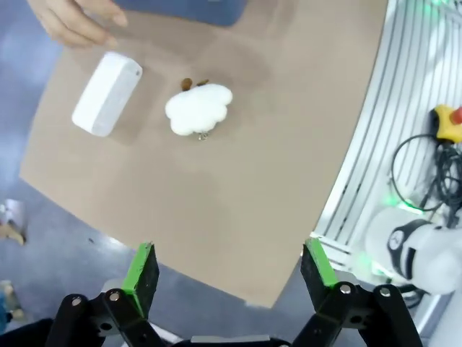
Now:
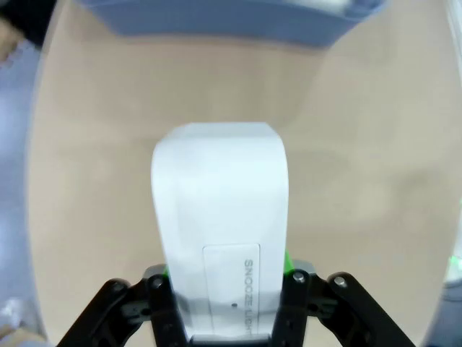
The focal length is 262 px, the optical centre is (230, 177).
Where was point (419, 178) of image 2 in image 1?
[285, 126]
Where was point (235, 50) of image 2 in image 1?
[174, 19]
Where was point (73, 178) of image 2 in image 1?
[74, 72]
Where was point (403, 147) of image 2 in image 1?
[273, 98]
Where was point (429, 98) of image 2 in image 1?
[317, 70]
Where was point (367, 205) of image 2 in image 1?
[228, 128]
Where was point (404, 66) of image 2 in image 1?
[297, 43]
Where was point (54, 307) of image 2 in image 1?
[33, 147]
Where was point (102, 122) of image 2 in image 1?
[98, 46]
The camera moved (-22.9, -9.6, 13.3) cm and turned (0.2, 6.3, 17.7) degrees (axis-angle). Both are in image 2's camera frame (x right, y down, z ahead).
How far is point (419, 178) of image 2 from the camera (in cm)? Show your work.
In image 1: (285, 126)
Lens distortion: too large to triangulate
Depth by eye ≈ 27.5 cm
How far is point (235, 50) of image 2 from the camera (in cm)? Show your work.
In image 1: (174, 19)
Lens distortion: too large to triangulate
Depth by eye ≈ 25.2 cm
